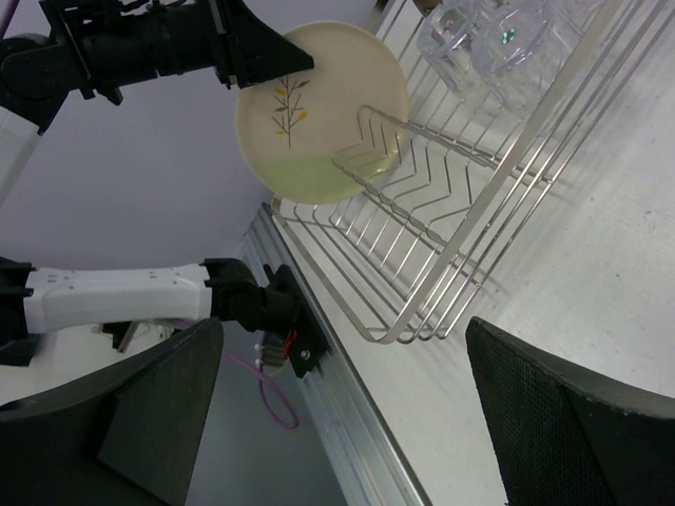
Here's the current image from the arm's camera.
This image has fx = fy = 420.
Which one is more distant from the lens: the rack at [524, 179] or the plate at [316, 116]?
Probably the plate.
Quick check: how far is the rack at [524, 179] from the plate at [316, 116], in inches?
My estimate is 9.7 in.
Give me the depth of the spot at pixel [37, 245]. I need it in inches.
Depth: 28.1 in.
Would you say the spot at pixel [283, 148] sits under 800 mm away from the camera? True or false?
True
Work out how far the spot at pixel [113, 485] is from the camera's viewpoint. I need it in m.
About 0.079 m from the camera.
